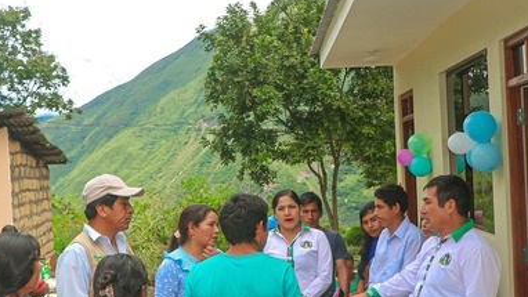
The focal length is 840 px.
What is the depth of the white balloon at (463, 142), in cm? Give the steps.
Opposite edges: (450, 135), (468, 152)
Real size ≈ 18.0 cm
Apparent size = √((468 − 450)² + (152 − 135)²) = 25 px
Distance = focal length × real size / apparent size = 840 × 18.0 / 25 = 604.8 cm
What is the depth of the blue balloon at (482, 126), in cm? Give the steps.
Opposite edges: (463, 126), (497, 126)
Real size ≈ 23.7 cm
Apparent size = 497 − 463 = 34 px
Distance = focal length × real size / apparent size = 840 × 23.7 / 34 = 585.5 cm
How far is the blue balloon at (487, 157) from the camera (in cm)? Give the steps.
Opposite edges: (468, 157), (502, 157)
Real size ≈ 22.8 cm
Apparent size = 502 − 468 = 34 px
Distance = focal length × real size / apparent size = 840 × 22.8 / 34 = 563.3 cm
